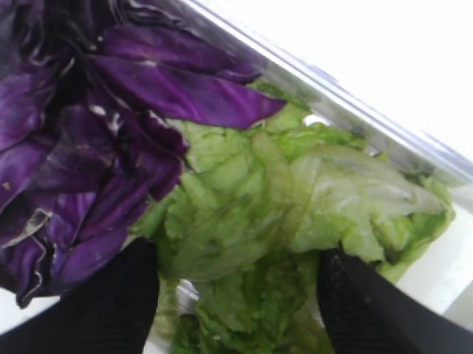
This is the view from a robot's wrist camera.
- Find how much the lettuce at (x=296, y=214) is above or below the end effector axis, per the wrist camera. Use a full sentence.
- Viewed through the wrist-mounted camera, the lettuce at (x=296, y=214) is displaced vertically from the gripper's boresight by 19 mm up.
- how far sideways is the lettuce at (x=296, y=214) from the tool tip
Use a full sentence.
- The side offset from the fingertips to the lettuce at (x=296, y=214) works out to 18 mm to the right.
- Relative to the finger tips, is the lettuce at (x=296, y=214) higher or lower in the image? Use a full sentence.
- The lettuce at (x=296, y=214) is higher in the image.
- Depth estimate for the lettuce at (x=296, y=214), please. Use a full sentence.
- The lettuce at (x=296, y=214) has a depth from the camera of 113 mm.
